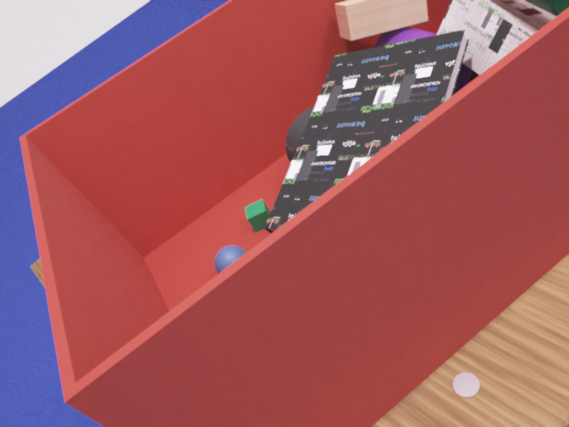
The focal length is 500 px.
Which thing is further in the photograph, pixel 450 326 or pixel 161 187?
pixel 161 187

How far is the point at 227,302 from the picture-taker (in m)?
0.27

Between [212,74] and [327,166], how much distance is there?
217mm

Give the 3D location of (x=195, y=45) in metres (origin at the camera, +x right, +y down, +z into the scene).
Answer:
(-0.105, -0.199, 0.593)

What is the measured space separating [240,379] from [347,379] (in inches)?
3.61

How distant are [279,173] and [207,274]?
178 millimetres

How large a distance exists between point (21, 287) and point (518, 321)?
2.14m

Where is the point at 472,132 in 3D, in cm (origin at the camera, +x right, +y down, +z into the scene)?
(11.5, -5.0, 30.0)

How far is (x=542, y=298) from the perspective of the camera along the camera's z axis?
0.41m

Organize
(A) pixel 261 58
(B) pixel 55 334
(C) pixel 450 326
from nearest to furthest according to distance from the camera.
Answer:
(B) pixel 55 334, (C) pixel 450 326, (A) pixel 261 58

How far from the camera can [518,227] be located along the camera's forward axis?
372mm

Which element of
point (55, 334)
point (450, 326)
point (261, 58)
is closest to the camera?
point (55, 334)

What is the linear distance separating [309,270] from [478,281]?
0.17 metres

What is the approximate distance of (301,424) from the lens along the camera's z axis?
13.90 inches

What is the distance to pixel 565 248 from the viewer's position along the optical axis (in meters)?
0.42

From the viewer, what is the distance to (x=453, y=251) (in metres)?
0.35

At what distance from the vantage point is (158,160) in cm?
63.7

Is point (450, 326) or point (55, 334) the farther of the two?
point (450, 326)

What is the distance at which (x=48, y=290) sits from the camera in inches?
12.83

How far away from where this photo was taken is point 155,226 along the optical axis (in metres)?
0.68

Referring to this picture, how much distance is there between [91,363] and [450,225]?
0.24 meters

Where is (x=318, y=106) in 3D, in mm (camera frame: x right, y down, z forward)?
(39, -120, 557)
